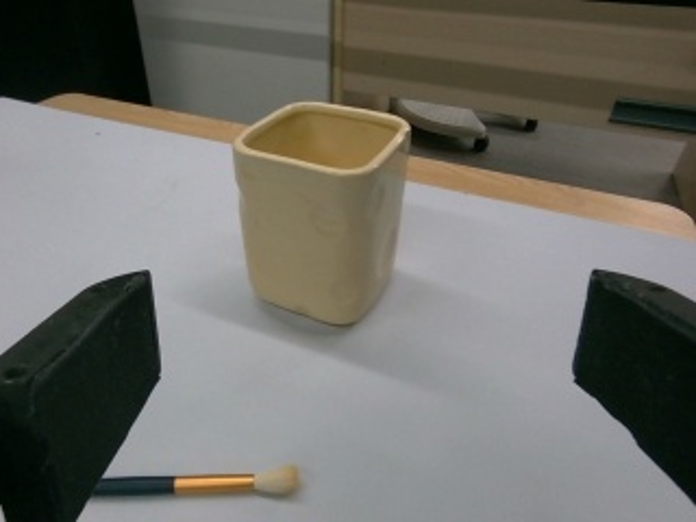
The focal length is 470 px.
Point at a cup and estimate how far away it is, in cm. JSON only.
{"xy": [322, 214], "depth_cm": 23.4}
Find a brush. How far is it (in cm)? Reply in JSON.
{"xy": [199, 481], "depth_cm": 20.6}
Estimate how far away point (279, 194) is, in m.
0.239
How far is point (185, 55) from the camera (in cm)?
160.8
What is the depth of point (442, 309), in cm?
30.1
